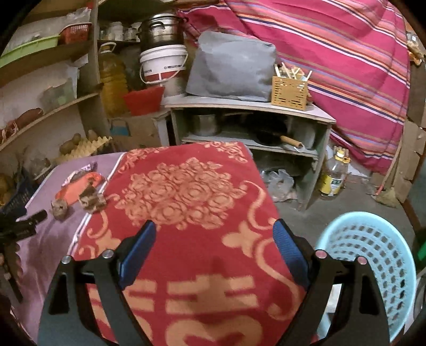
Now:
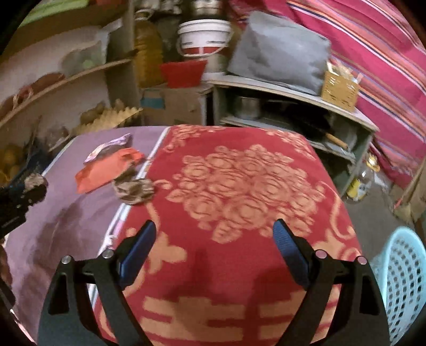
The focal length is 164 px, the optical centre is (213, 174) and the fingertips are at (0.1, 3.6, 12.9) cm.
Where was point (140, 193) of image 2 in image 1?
[96, 204]
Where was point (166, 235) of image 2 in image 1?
[111, 232]
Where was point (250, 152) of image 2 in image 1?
[184, 164]
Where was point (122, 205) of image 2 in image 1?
[86, 214]
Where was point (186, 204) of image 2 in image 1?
[127, 209]
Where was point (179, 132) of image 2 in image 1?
[131, 156]
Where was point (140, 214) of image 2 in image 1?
[97, 219]
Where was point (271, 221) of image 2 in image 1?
[187, 218]
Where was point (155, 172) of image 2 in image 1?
[110, 189]
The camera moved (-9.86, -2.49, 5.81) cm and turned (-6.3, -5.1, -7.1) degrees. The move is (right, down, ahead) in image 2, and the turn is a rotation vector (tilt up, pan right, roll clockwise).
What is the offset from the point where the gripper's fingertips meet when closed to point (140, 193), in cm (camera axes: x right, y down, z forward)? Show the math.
Same point in image 1: (96, 204)
Lens distortion: too large to triangulate
Depth ≈ 21.1 cm
Right of the camera ≈ -10.2 cm
Down from the camera ≈ 2.6 cm
Offset = (right, down, depth) - fingertips = (-10.2, 2.6, 21.1) - (0.1, 3.6, 12.9) = (-10.3, -1.0, 8.2) cm
If I closed now, would that point be between the fingertips? no
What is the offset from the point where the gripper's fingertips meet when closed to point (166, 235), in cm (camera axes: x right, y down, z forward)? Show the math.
Same point in image 1: (111, 232)
Lens distortion: too large to triangulate
Depth ≈ 18.1 cm
Right of the camera ≈ -5.6 cm
Down from the camera ≈ 7.3 cm
Offset = (right, down, depth) - fingertips = (-5.6, 7.3, 18.1) - (0.1, 3.6, 12.9) = (-5.7, 3.7, 5.2) cm
If I closed now, would that point be between the fingertips? no
